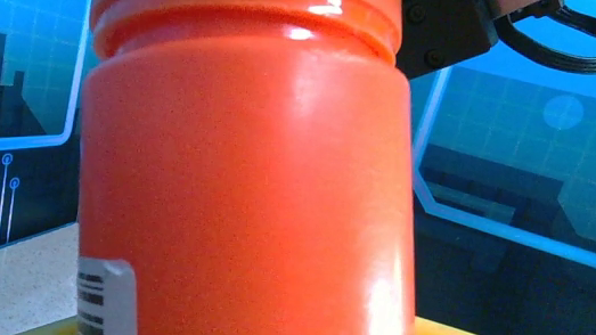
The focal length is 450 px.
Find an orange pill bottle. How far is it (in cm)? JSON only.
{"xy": [242, 185], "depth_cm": 5.0}
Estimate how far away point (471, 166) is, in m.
0.608
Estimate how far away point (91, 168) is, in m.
0.058
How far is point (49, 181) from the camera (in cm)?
72.1
